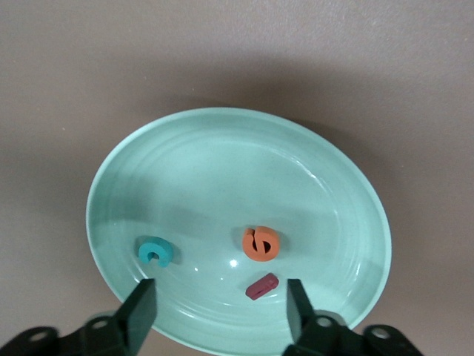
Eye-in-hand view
**Check: the green plate at column 201, row 176 lies to the left of the end effector? Reply YES or NO.**
YES

**Tell me whether the jaws would still fall short of the green plate at column 201, row 176 once pushed 1.6 cm along their axis. Reply YES or NO.**
YES

**Up or down from the gripper's aim in the wrist cam: how far to the green plate at column 201, row 176? Answer in cm. Use a full sentence.**
The up/down move of the end effector in its own frame that lines it up with the green plate at column 201, row 176 is 6.3 cm up.

